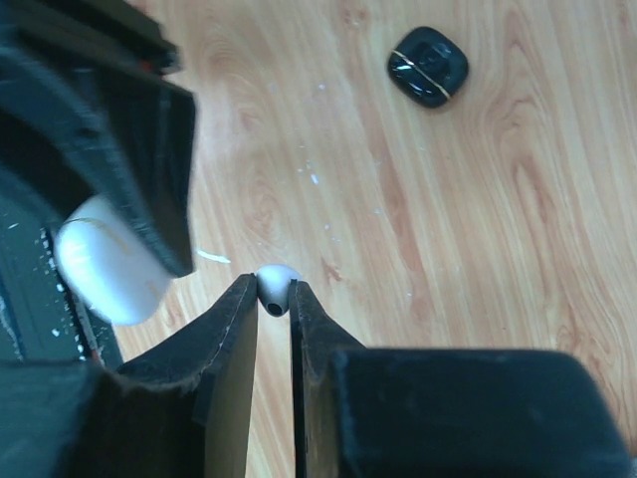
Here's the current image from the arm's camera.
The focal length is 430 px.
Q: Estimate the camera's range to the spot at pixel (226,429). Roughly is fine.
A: 7 cm
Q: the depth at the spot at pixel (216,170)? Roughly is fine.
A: 34 cm
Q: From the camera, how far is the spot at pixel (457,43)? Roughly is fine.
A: 31 cm
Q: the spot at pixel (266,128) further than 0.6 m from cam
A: No
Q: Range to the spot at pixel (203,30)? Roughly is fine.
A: 33 cm
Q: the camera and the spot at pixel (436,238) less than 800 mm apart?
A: Yes
